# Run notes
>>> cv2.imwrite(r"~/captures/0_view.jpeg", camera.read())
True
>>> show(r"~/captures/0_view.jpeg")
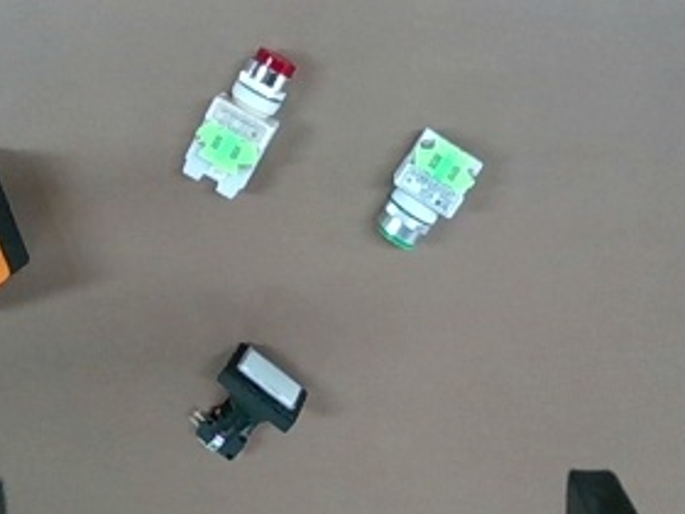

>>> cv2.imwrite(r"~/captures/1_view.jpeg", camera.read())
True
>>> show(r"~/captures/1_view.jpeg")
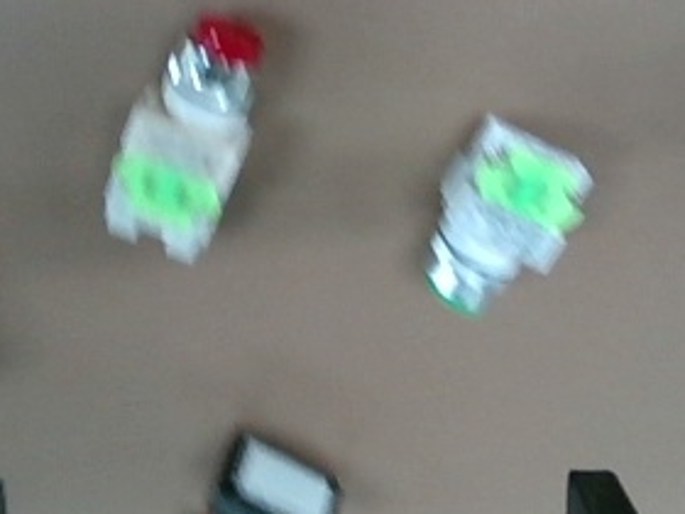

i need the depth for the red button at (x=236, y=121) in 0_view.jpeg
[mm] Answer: 518 millimeters
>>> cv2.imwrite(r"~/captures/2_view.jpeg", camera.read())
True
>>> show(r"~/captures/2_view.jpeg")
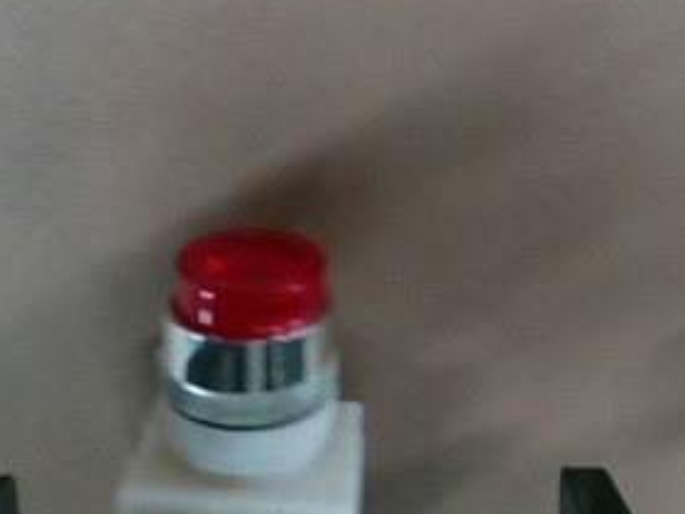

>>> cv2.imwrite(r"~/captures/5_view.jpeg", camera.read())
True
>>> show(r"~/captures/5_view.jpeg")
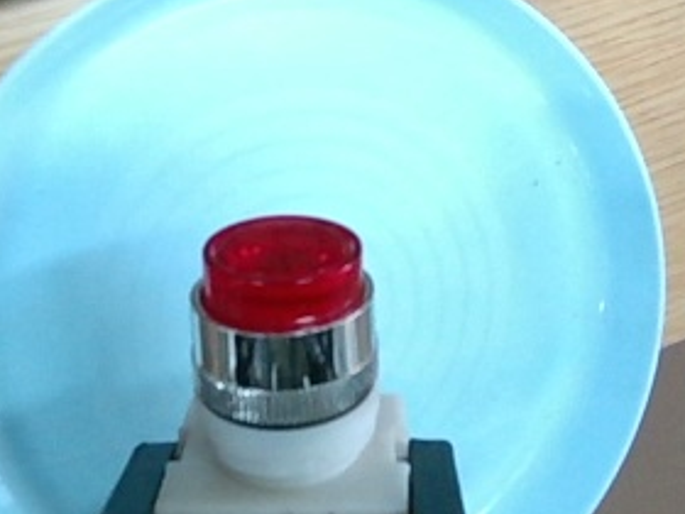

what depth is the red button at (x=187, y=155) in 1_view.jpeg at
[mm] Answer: 313 millimeters
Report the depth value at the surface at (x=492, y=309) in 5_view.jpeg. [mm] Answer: 269 millimeters
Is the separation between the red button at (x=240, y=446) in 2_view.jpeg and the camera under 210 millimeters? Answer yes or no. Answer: yes
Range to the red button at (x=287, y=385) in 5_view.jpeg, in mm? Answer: 137 millimeters
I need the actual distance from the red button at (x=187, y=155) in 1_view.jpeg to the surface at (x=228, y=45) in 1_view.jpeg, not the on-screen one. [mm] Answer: 39 millimeters
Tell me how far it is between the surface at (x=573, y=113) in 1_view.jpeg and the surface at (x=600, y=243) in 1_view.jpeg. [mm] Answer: 53 millimeters
